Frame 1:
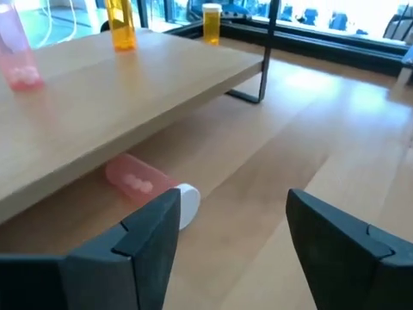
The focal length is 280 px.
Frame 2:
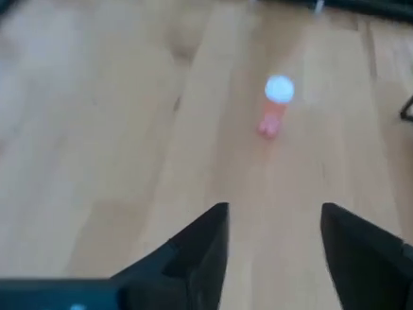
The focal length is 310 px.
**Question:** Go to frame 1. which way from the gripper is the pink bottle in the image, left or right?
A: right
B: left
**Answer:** B

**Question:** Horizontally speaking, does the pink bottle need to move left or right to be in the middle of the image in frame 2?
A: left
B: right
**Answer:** A

